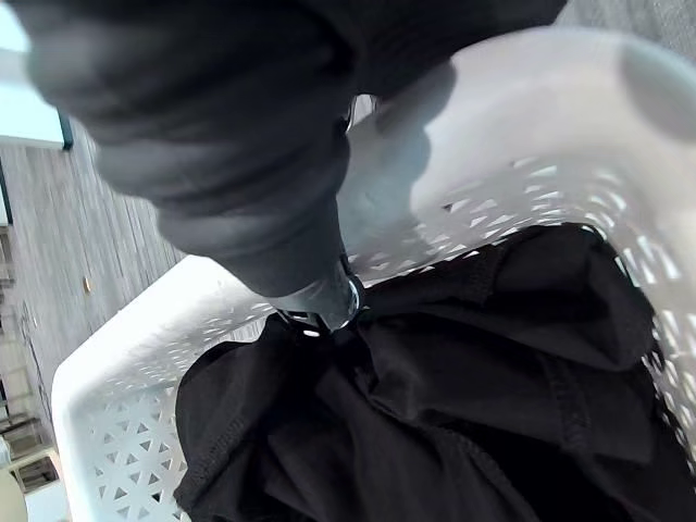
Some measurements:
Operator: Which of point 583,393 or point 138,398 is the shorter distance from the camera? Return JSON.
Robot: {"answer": "point 583,393"}
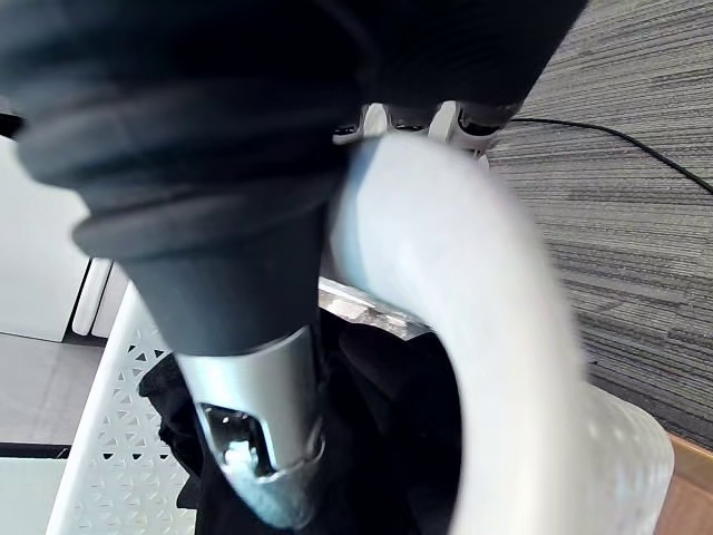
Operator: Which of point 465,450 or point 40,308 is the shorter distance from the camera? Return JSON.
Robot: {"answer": "point 465,450"}
